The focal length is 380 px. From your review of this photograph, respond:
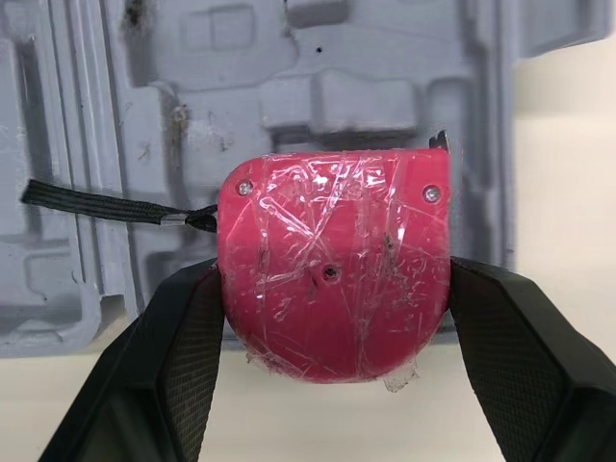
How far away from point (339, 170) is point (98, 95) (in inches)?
3.12

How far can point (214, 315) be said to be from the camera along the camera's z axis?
8.7cm

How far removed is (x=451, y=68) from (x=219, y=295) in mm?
96

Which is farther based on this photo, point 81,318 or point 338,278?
point 81,318

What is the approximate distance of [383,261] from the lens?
9.0 centimetres

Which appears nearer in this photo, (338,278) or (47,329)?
(338,278)

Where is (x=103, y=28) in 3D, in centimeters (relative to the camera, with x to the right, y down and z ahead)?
(-6.2, -6.2, 11.1)

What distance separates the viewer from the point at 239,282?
0.296 ft

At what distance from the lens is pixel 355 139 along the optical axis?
0.370ft

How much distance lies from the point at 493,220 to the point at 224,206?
0.07m

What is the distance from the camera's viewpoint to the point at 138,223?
11.8 centimetres

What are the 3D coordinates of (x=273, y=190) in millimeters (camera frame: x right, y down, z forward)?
(-9, -11, 91)

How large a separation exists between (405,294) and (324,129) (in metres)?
0.05

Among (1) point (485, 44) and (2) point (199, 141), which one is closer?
(1) point (485, 44)

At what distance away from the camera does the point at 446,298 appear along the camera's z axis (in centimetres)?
9.3

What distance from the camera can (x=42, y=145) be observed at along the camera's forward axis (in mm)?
122

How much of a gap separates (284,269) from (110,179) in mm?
66

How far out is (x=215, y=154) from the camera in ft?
0.41

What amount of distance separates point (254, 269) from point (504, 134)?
0.08m

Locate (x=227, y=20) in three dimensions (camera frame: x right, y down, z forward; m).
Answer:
(-0.027, -0.072, 0.123)

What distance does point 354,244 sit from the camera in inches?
3.53
